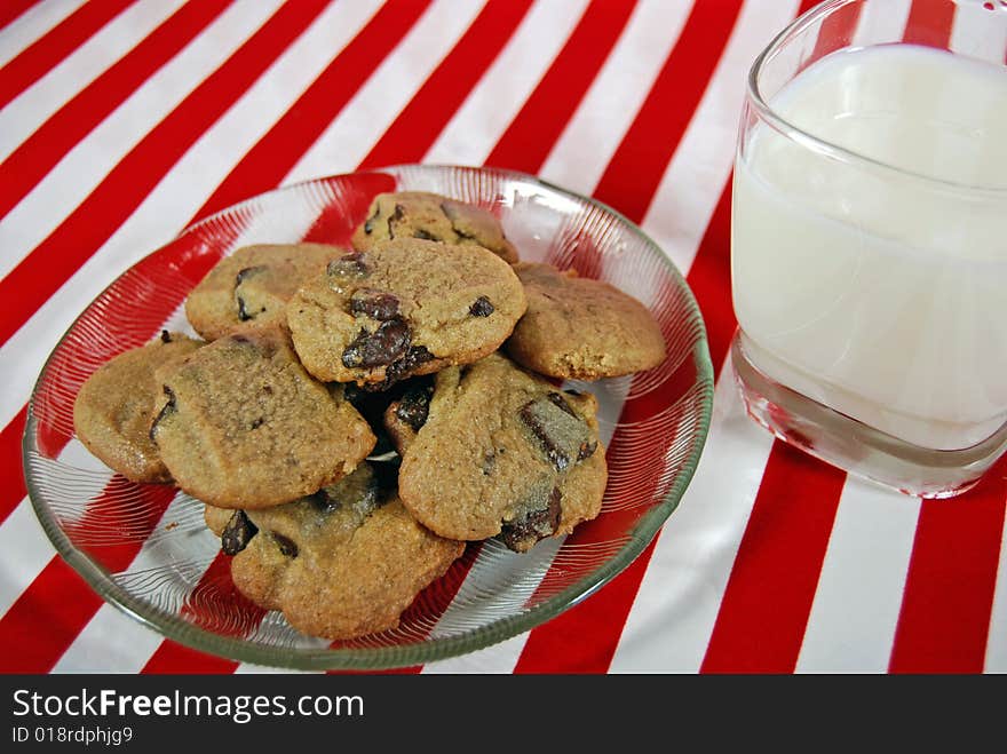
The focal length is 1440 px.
Calculate the distance from the chocolate chip at x=556, y=429 to the stack of cookies at x=372, y=407. (Unit: millimetres) A rough figure will do.

50 millimeters

please estimate depth for the chocolate chip cookie at x=335, y=557
(Unit: millimetres) A rough figure will do.

366 millimeters

Need depth of the chocolate chip at x=556, y=429 from the camera. (Unit: millimetres) A rough figure will do.

385 millimeters

How far into the scene is the stack of cookies, counting from the camera, in millimetres? A rough figure will do.

390 millimeters

So how far is the surface at x=871, y=406 from the clear glass plate at x=488, y=577, in millimetres? A rough figure will do.

120 millimeters

In this image, which is closer: the surface at x=17, y=335 or the surface at x=858, y=328?

The surface at x=858, y=328

